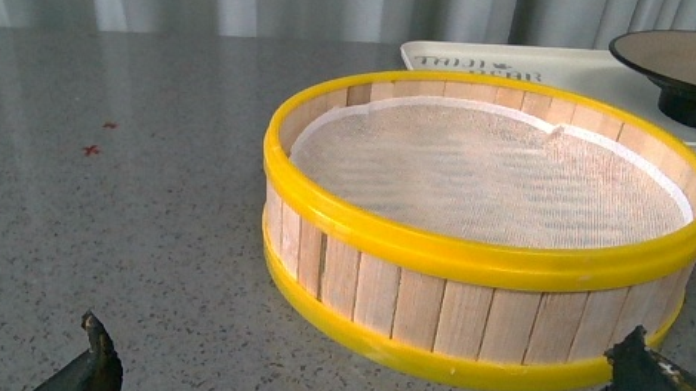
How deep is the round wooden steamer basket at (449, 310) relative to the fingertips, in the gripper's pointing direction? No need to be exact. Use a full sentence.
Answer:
The round wooden steamer basket lies ahead of the gripper tips, along the gripper axis, by 102 millimeters.
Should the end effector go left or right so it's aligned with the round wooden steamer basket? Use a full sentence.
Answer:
In the photo, the round wooden steamer basket is found to the right of the gripper.
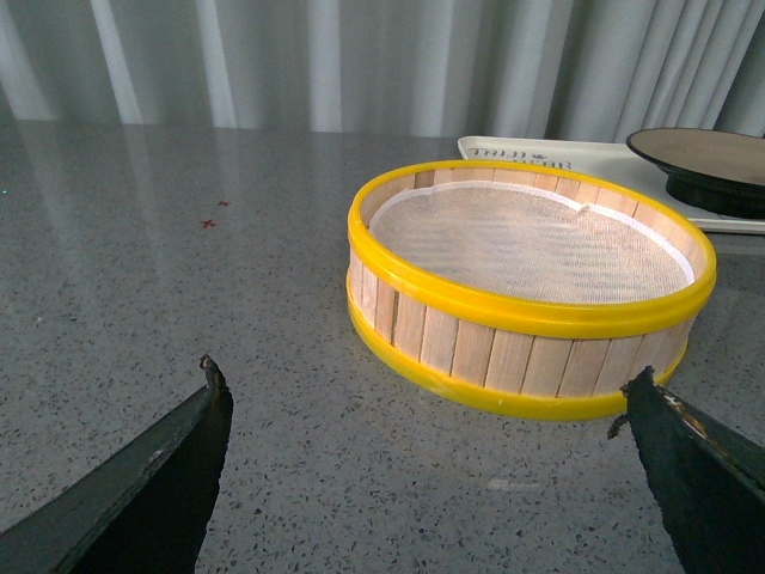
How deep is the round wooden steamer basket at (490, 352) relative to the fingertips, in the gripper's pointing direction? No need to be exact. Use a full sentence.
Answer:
The round wooden steamer basket lies ahead of the gripper tips, along the gripper axis, by 103 millimeters.
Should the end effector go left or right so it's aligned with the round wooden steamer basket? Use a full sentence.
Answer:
In the photo, the round wooden steamer basket is found to the right of the gripper.
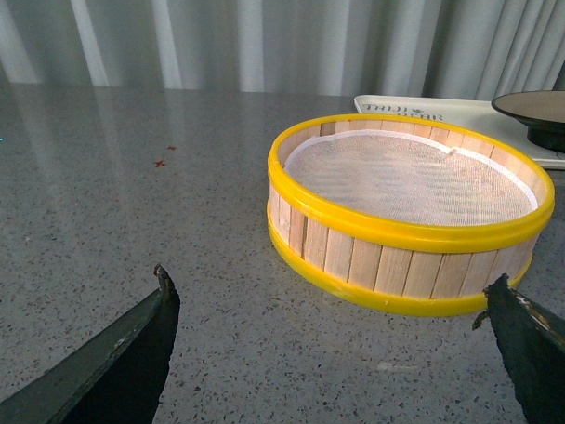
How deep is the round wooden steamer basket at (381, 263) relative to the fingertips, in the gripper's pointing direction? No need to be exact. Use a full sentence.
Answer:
The round wooden steamer basket lies ahead of the gripper tips, along the gripper axis, by 101 millimeters.
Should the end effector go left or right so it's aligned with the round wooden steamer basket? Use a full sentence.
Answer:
In the photo, the round wooden steamer basket is found to the right of the gripper.
